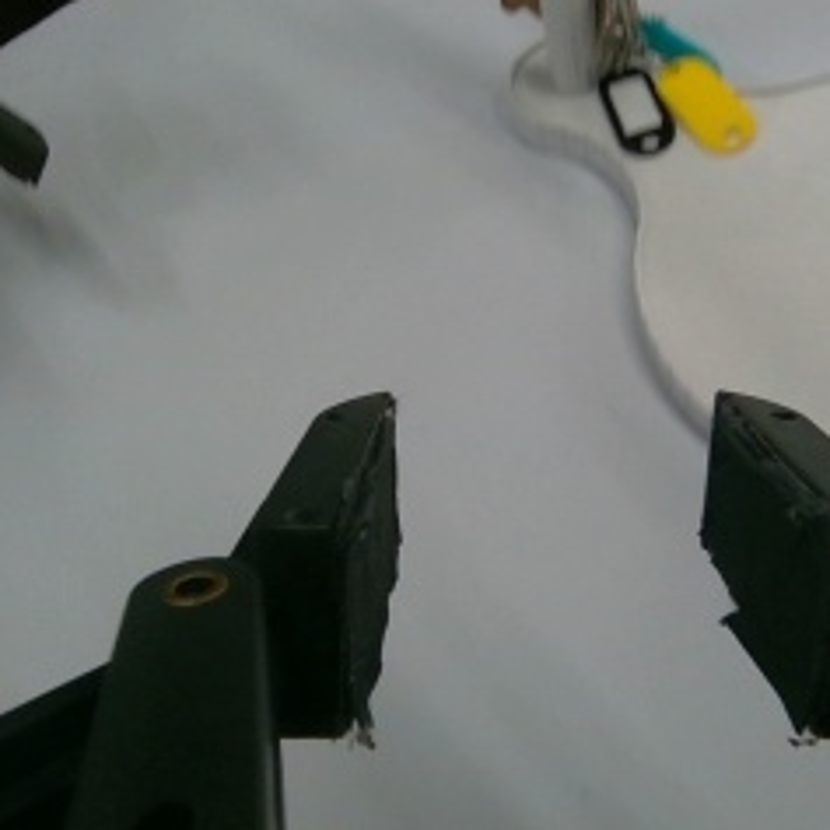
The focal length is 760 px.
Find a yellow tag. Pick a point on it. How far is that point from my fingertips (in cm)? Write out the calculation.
Where the fingertips would meet: at (549, 453), depth ≈ 11.2 cm
Yellow tag: at (709, 110), depth ≈ 28.7 cm
Ahead = object depth − fingertip depth = 28.7 − 11.2 = 17.5 cm
Right of the fingertips ≈ 7.4 cm
Down from the fingertips ≈ -12.0 cm
Straight-line distance = √(ahead² + right² + down²) = √(17.5² + 7.4² + (-12.0)²) = 22.5 cm
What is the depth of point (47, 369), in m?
0.32
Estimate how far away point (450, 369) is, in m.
0.28
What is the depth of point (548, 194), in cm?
30.1
